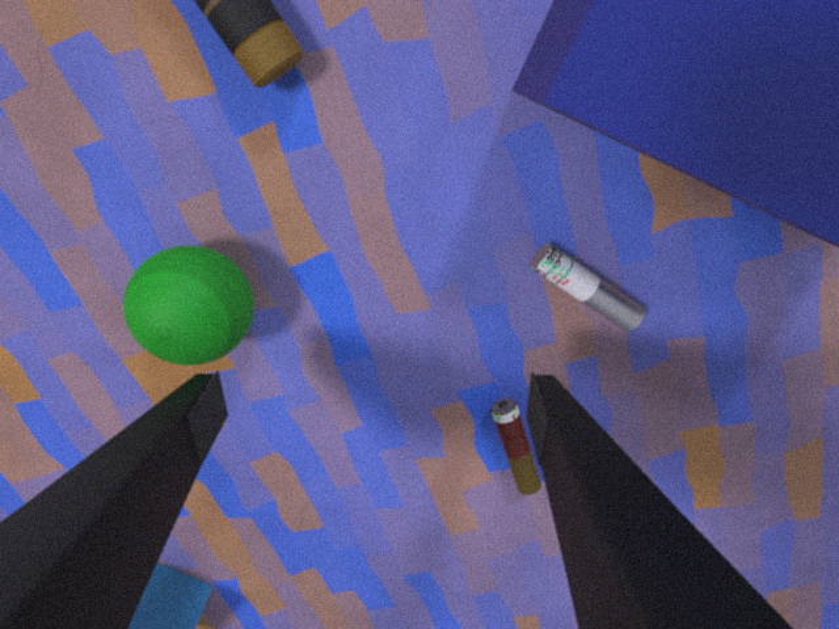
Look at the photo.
Input: What's the distance from the claw tips to the ball? Round it.
Output: 6 cm.
Input: What's the distance from the claw tips to the battery located at (515, 446)? Round it.
Output: 8 cm.
Input: What's the distance from the claw tips to the block located at (707, 93)? Round it.
Output: 12 cm.
Input: What's the distance from the claw tips to the block located at (171, 600)? Round it.
Output: 17 cm.
Input: What's the distance from the claw tips to the battery located at (587, 287)? Round it.
Output: 8 cm.
Input: What's the distance from the claw tips to the spot at pixel (622, 337)? Round it.
Output: 10 cm.
Input: Which way should you move, and how far in each direction, so you point directly at the spot at pixel (480, 156)? Round it.
Output: Right by 3 cm, up by 6 cm.
